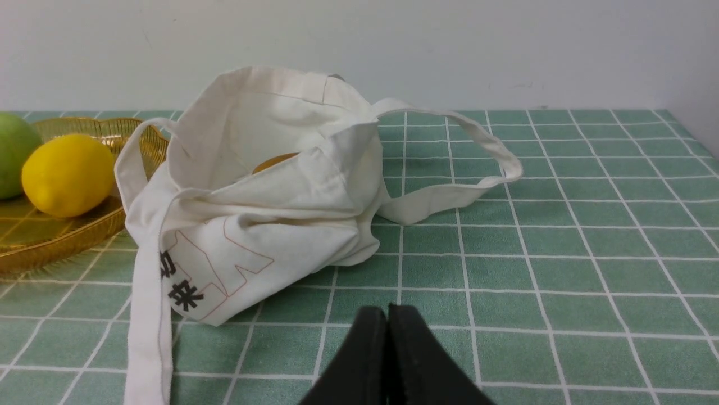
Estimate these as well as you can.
Let me know the depth of the spot at column 689, row 34.
502 mm.
Let me know the depth of the spot at column 183, row 382.
272 mm.
Let me know the depth of the spot at column 68, row 44.
550 mm.
Let me know the depth of the spot at column 381, row 131.
515 mm.
Let me know the depth of the spot at column 366, row 36.
524 mm.
